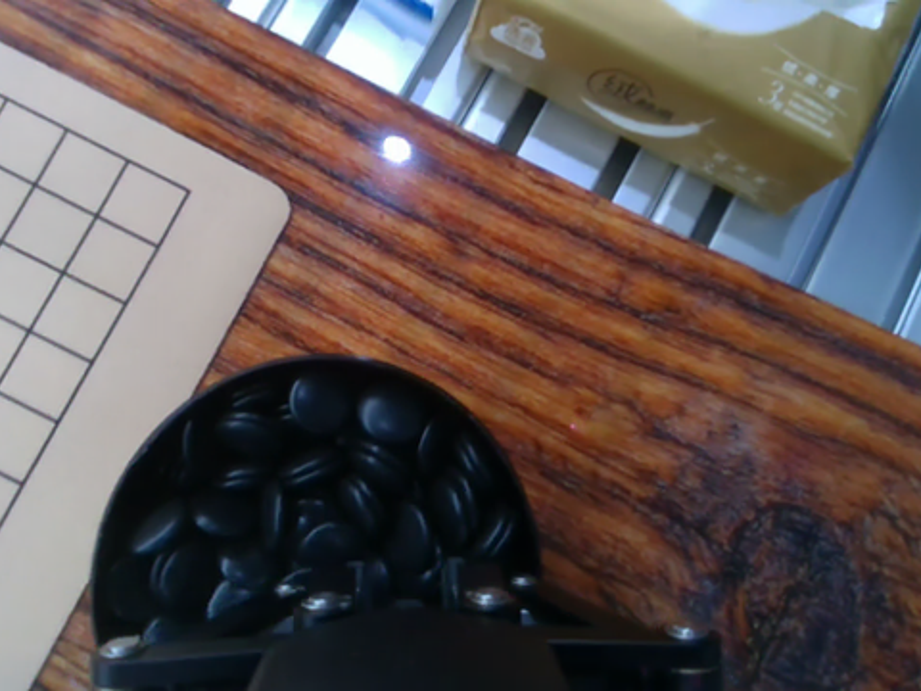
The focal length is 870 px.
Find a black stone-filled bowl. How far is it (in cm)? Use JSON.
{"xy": [321, 467], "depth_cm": 26.0}
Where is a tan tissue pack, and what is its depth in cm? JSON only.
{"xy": [733, 83], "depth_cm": 27.4}
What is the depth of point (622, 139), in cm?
32.9
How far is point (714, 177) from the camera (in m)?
0.316
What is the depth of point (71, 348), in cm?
29.7
